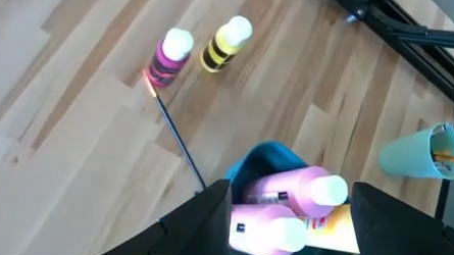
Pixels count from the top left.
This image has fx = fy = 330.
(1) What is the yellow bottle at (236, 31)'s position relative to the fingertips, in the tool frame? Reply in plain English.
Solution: Estimate: 4.1 cm left, 4.9 cm up and 28.1 cm forward.
